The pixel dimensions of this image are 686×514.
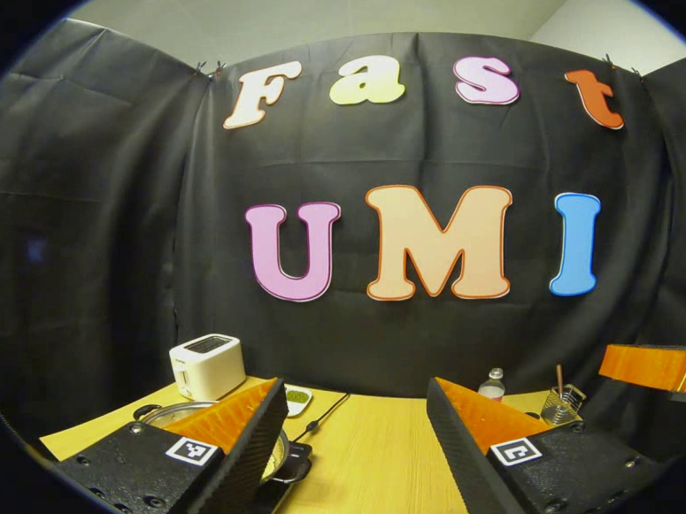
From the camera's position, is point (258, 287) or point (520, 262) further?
point (258, 287)

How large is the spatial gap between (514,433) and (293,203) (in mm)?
734

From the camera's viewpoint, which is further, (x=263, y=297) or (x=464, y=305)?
(x=263, y=297)

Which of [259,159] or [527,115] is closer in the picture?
[527,115]

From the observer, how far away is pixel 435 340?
638 mm

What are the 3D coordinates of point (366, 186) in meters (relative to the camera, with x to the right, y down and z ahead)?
(0.057, -0.198, 0.674)

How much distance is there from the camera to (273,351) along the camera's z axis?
0.770m

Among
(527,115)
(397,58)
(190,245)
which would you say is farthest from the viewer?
(190,245)

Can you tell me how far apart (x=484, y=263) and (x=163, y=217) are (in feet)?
3.221

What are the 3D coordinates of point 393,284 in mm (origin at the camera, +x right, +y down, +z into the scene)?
(118, 73, 652)

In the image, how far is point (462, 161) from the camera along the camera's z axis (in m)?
0.612

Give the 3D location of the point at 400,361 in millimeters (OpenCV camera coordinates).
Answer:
(144, 302, 665)

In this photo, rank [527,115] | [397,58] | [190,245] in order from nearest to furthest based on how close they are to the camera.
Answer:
[527,115]
[397,58]
[190,245]

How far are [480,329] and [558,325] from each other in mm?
212

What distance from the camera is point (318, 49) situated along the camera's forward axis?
0.744 meters

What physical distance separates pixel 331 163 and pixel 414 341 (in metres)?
0.557

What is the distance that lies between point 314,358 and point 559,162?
2.903 feet

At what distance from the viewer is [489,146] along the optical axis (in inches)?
23.34

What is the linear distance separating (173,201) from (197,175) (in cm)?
13.4

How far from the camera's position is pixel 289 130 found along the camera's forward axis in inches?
29.42

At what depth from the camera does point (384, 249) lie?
65.7cm

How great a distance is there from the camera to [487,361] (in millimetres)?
600

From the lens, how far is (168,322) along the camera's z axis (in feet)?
2.768
